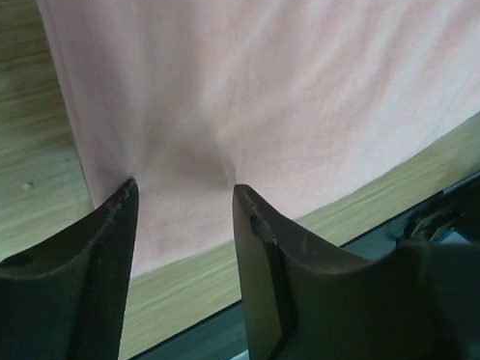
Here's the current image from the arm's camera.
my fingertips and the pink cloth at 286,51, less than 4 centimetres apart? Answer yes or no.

No

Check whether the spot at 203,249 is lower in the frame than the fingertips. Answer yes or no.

Yes

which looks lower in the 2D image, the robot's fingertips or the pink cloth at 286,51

The robot's fingertips

